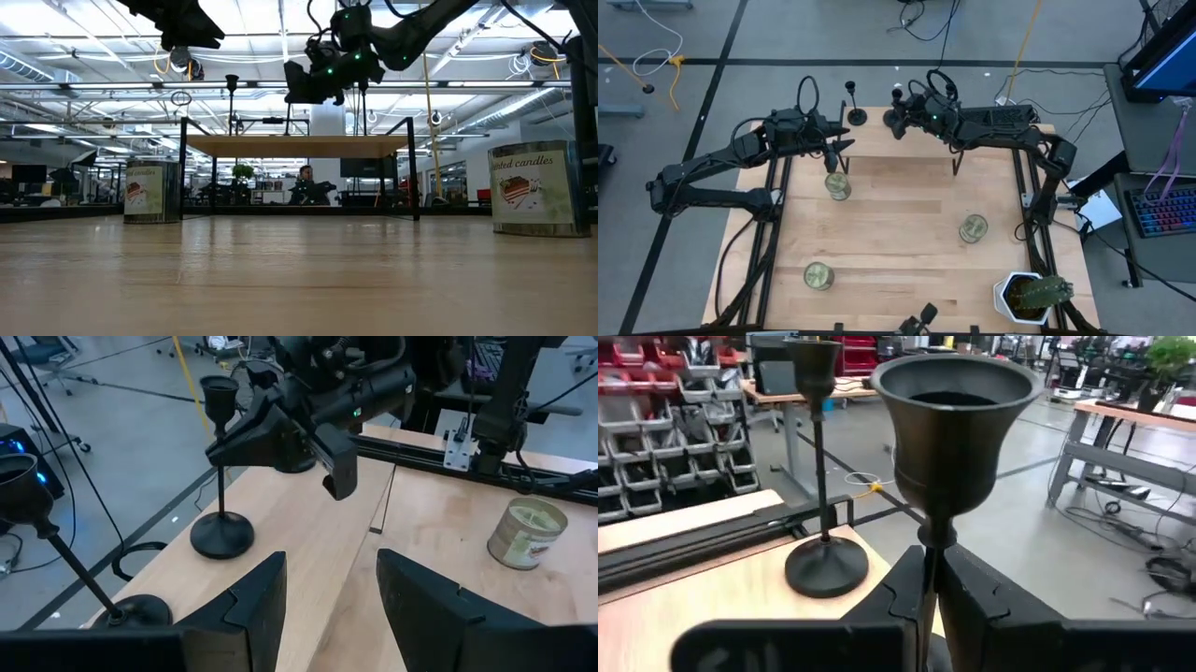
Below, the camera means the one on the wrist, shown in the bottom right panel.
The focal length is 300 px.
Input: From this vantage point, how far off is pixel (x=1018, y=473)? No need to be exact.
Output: 3.1 metres, roughly.
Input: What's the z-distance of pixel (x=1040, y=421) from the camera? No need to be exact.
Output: Roughly 4.8 metres.
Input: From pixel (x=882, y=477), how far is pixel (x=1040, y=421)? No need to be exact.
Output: 3.4 metres
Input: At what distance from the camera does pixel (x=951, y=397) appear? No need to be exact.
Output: It's about 0.1 metres away.
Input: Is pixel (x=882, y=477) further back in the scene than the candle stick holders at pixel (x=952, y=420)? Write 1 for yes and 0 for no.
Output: 1
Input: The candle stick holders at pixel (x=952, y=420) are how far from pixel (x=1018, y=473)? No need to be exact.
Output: Just about 3.3 metres.
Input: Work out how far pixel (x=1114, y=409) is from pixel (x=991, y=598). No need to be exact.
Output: I get 2.3 metres.
